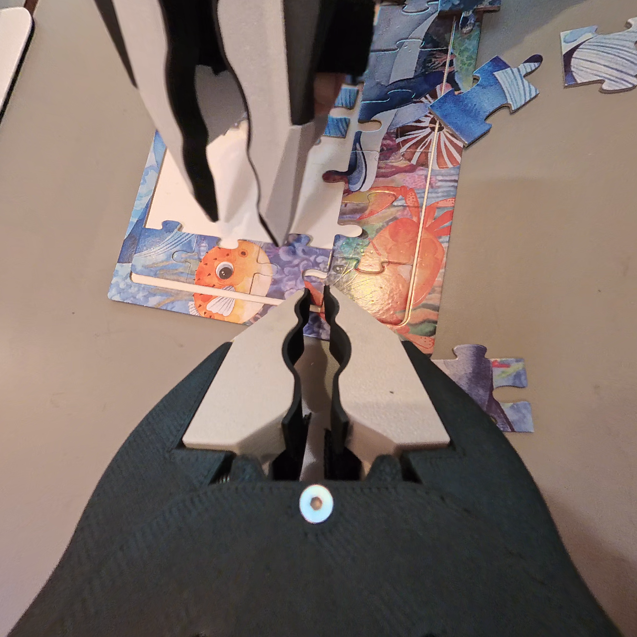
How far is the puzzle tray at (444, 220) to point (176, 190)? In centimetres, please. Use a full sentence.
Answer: A straight line from the puzzle tray at (444, 220) to point (176, 190) would be 18.1 centimetres long.
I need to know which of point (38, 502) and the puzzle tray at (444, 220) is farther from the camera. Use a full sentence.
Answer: Seen from the camera, of point (38, 502) and the puzzle tray at (444, 220) the further one is point (38, 502).
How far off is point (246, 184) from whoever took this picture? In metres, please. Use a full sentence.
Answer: Point (246, 184) has a depth from the camera of 0.180 metres.
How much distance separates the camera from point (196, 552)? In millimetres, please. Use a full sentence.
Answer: In camera coordinates, point (196, 552) has a depth of 43 millimetres.
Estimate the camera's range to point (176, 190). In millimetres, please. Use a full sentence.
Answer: Seen from the camera, point (176, 190) lies at a depth of 192 millimetres.
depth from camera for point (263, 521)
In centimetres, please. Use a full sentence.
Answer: Relative to the camera, point (263, 521) sits at a depth of 4.7 centimetres.
